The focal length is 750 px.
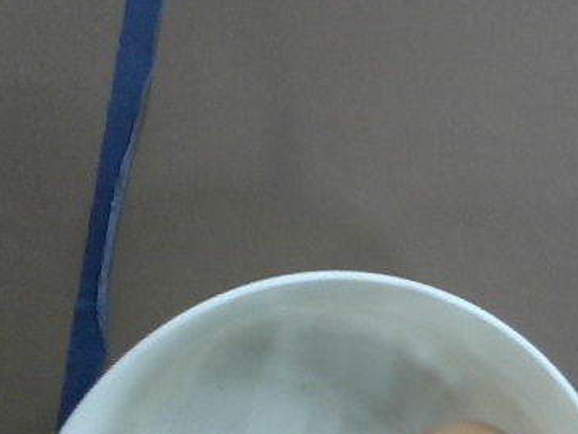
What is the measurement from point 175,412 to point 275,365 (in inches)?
1.01

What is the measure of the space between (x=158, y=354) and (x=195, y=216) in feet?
0.15

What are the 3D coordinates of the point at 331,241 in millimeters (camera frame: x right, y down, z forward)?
(11, 6, 195)

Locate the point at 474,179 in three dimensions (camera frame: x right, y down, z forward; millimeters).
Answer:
(50, -10, 197)

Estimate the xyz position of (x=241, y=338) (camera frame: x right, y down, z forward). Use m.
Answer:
(-0.011, 0.029, 0.182)

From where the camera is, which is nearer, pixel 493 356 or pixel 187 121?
pixel 493 356

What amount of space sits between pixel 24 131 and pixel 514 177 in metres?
0.13

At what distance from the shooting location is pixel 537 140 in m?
0.20

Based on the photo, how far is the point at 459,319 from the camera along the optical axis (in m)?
0.16

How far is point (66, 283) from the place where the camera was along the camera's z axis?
0.630ft

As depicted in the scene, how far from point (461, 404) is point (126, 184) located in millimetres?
99

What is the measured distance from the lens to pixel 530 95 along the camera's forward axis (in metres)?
0.20

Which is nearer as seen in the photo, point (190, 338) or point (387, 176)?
point (190, 338)

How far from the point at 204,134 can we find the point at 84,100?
32mm

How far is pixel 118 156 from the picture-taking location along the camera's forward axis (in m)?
0.19

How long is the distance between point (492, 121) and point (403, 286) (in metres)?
0.07

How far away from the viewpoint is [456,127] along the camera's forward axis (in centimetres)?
19.7

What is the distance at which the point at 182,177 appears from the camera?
0.19 meters

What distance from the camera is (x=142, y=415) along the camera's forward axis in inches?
6.88

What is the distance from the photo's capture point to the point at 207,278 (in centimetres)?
19.3
